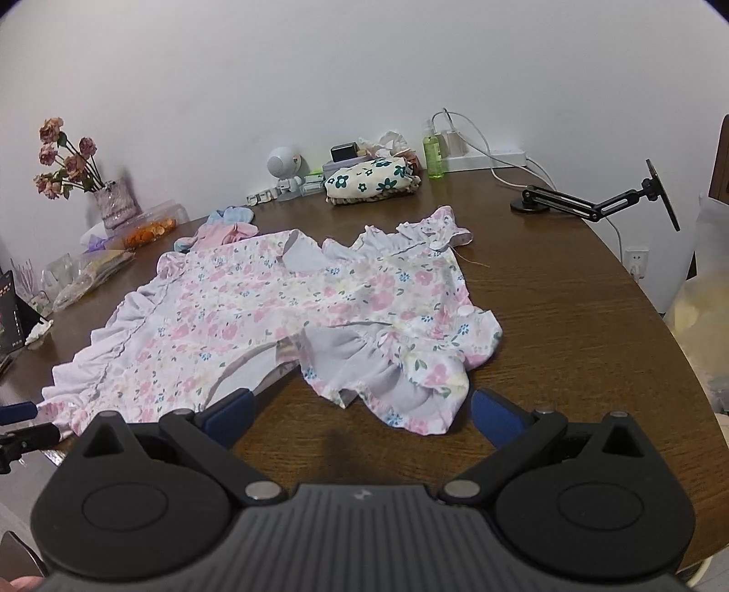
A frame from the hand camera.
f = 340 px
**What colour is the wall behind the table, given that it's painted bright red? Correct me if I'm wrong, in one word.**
White

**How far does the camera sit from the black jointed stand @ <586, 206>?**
36.6 centimeters

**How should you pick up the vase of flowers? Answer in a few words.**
Grip the vase gently, keeping it upright.

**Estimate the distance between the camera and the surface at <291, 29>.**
58.1 centimeters

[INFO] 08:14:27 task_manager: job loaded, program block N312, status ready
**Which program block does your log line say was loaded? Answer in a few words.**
Program block N312

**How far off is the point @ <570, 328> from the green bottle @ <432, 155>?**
51.6 centimeters

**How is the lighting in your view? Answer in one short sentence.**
The scene is evenly lit, with no harsh shadows.

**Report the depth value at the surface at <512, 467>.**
6.3 centimeters

